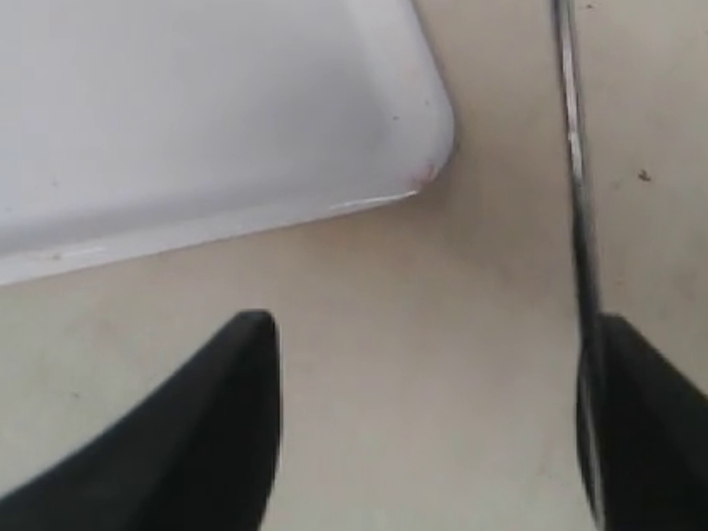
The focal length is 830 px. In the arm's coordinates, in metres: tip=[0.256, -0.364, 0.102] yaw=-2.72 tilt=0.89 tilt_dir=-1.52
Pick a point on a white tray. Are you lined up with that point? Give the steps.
White tray: at (159, 48)
Spot straight below the gripper: (253, 447)
Gap right in the image ~ -0.038 m
Gap up in the image ~ 0.110 m
Image right, in the arm's axes = (cos(yaw), sin(yaw)) = (cos(-2.72), sin(-2.72)) = (-0.912, -0.409)
Image up, in the arm's axes = (-sin(yaw), cos(yaw)) = (0.409, -0.912)
Move = gap right * image right + gap up * image up = -0.038 * (-0.912, -0.409) + 0.110 * (0.409, -0.912) = (0.080, -0.085) m
Goal = tip + move = (0.256, -0.364) + (0.080, -0.085) = (0.336, -0.449) m
Distance to move = sqrt(0.080**2 + (-0.085)**2) = 0.117 m
Lined up (within 0.02 m)? 0.117 >= 0.02, so no
